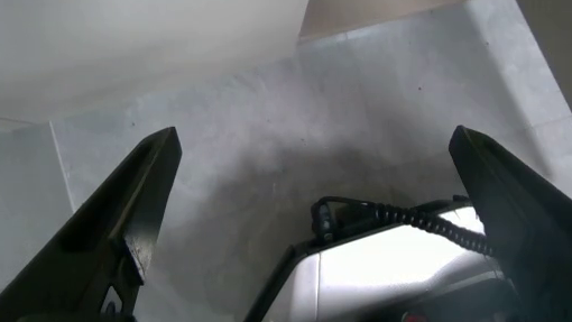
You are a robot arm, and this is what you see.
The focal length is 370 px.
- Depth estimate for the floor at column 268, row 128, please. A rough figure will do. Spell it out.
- Twenty-six inches
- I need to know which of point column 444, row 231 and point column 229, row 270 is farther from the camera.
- Point column 229, row 270
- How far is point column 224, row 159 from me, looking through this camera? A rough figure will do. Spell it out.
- Twenty-six inches
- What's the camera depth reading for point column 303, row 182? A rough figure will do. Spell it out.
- Twenty-six inches
